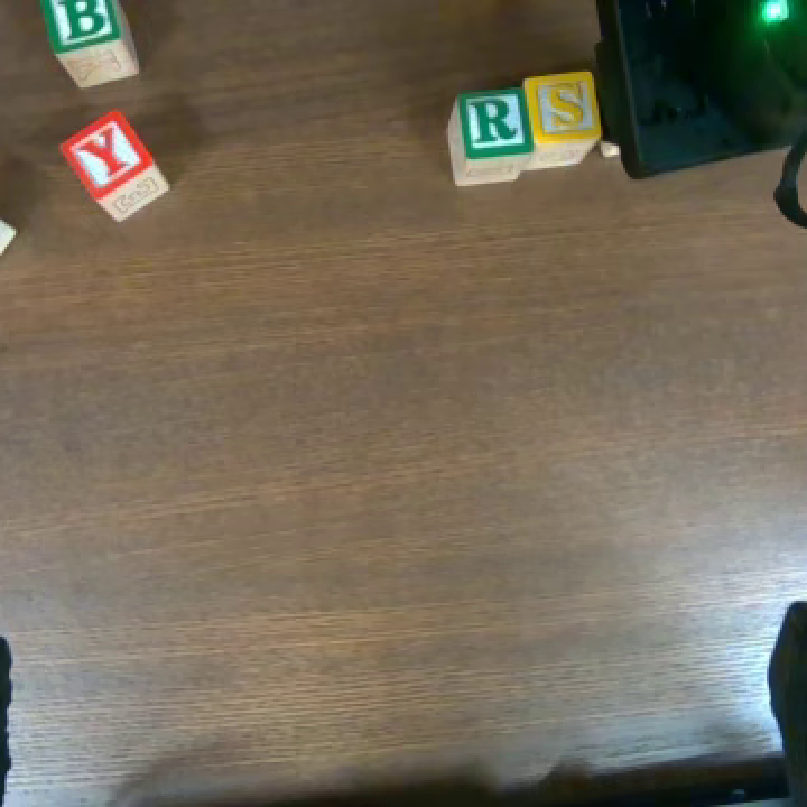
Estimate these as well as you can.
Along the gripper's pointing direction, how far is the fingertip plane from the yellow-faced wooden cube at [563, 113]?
0.266 metres along the approach axis.

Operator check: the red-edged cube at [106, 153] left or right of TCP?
From what I can see, left.

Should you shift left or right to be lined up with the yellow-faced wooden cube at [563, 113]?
Looks like right.

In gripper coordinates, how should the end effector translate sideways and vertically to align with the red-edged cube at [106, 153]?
You'd move 0.112 metres left and 0.033 metres up.

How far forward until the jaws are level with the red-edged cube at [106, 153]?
The red-edged cube at [106, 153]: 0.252 metres.

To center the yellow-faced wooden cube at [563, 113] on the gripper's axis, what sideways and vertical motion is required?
You'd move 0.084 metres right and 0.047 metres up.

